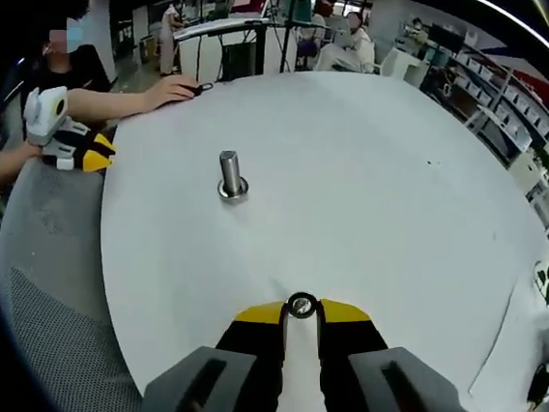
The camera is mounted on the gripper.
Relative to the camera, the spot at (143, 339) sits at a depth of 14.7 centimeters.
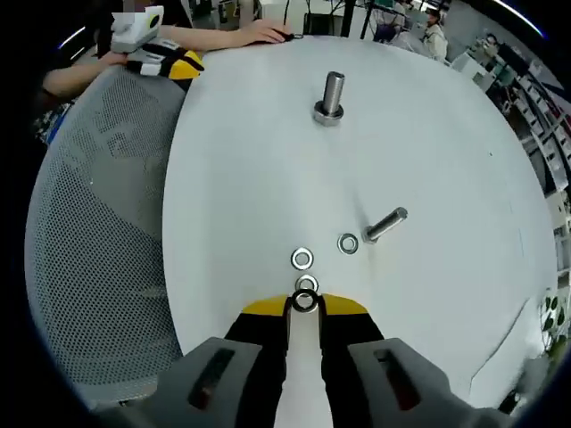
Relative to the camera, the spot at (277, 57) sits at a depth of 29.2 centimeters.
